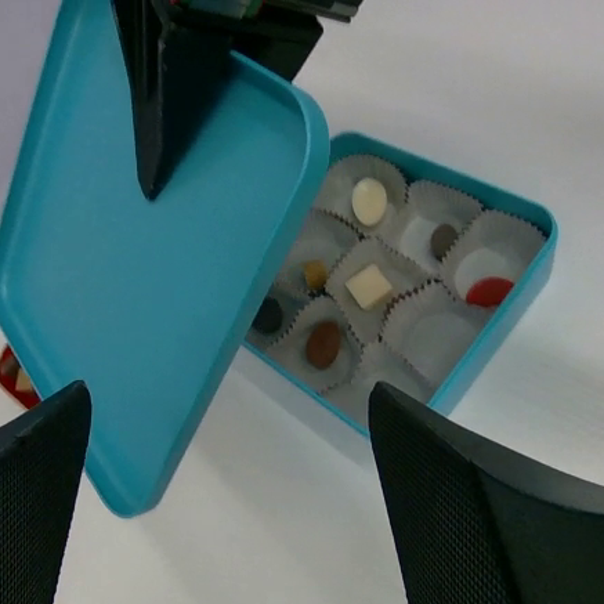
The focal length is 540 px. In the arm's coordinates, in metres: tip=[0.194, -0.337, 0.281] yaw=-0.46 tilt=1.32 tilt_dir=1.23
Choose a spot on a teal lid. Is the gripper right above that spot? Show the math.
Teal lid: at (125, 293)
Going straight down, the gripper lands at: (392, 503)
Offset right in the image ~ -0.072 m
Offset up in the image ~ 0.071 m
Image right, in the arm's axes = (cos(yaw), sin(yaw)) = (cos(-0.46), sin(-0.46)) = (0.896, -0.444)
Image up, in the arm's axes = (-sin(yaw), cos(yaw)) = (0.444, 0.896)
Move = offset right * image right + offset up * image up = -0.072 * (0.896, -0.444) + 0.071 * (0.444, 0.896) = (-0.033, 0.096) m
Target = tip + move = (0.194, -0.337) + (-0.033, 0.096) = (0.161, -0.241) m
Length of the move = sqrt((-0.033)**2 + 0.096**2) = 0.102 m
Lined up (within 0.02 m)? 0.102 >= 0.02, so no
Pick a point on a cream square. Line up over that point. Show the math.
Cream square: at (368, 286)
Going straight down, the gripper lands at: (392, 503)
Offset right in the image ~ 0.005 m (measured parallel to the ground, though from here the point appears left of the landing spot)
Offset up in the image ~ 0.154 m
Image right, in the arm's axes = (cos(yaw), sin(yaw)) = (cos(-0.46), sin(-0.46)) = (0.896, -0.444)
Image up, in the arm's axes = (-sin(yaw), cos(yaw)) = (0.444, 0.896)
Move = offset right * image right + offset up * image up = 0.005 * (0.896, -0.444) + 0.154 * (0.444, 0.896) = (0.073, 0.136) m
Target = tip + move = (0.194, -0.337) + (0.073, 0.136) = (0.267, -0.201) m
Length of the move = sqrt(0.073**2 + 0.136**2) = 0.154 m
Lined up before the move (within 0.02 m)? 0.154 >= 0.02, so no
